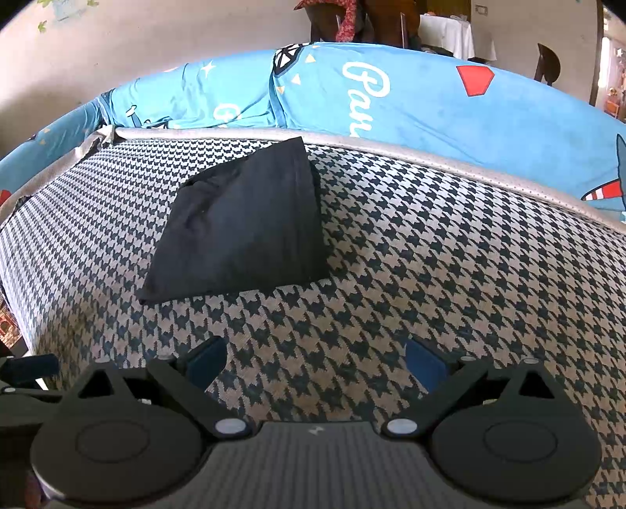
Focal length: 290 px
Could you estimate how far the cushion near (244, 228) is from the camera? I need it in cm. 27.7 centimetres
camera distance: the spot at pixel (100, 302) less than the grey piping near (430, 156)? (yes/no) Yes
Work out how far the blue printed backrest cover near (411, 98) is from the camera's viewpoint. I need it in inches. 14.3 inches
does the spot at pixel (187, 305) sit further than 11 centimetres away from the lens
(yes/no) Yes
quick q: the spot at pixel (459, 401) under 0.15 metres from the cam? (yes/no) Yes
